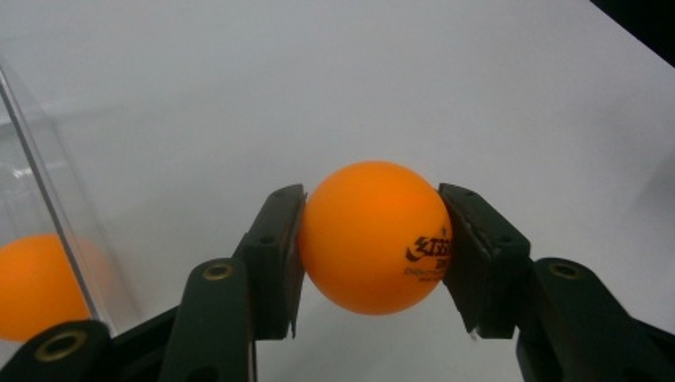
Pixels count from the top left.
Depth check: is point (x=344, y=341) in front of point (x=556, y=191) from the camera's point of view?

Yes

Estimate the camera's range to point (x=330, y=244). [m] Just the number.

0.076

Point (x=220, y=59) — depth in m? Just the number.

0.244

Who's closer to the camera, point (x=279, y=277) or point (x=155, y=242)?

point (x=279, y=277)

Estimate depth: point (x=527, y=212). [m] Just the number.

0.248

